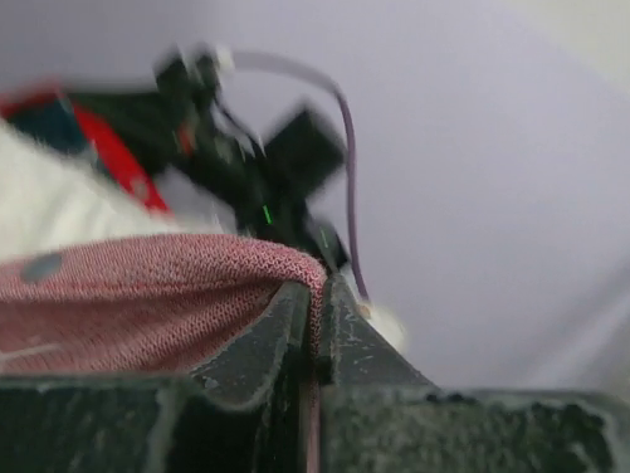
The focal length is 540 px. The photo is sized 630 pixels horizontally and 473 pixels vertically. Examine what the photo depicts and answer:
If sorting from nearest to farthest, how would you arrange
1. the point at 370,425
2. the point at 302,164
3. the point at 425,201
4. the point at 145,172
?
the point at 370,425
the point at 145,172
the point at 302,164
the point at 425,201

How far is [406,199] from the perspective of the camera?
2.497ft

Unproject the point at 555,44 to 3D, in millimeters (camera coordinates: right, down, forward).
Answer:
(329, -262, 714)

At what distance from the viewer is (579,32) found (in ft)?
2.39

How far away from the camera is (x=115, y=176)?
0.41 metres

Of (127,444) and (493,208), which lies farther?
(493,208)

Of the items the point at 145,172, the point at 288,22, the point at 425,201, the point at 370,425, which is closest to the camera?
the point at 370,425

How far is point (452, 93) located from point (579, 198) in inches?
9.73

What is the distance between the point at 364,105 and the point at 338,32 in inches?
3.93

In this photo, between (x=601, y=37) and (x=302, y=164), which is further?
(x=601, y=37)

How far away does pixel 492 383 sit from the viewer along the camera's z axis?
0.85 m

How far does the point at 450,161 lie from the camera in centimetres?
75.0

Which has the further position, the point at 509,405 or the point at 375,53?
the point at 375,53

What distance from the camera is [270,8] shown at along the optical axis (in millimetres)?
691

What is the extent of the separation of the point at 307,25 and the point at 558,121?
37.3 centimetres

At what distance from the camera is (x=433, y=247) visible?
781mm

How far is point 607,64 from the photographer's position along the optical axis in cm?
74.1

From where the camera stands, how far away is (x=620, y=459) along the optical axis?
0.03 m

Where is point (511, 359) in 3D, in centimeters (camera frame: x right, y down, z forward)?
(30.7, 19.1, 83.7)

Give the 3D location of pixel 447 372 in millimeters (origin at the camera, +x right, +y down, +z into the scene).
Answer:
(206, 212, 840)

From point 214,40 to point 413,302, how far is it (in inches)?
18.02

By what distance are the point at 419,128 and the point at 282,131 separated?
318 mm

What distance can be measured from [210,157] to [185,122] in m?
0.04
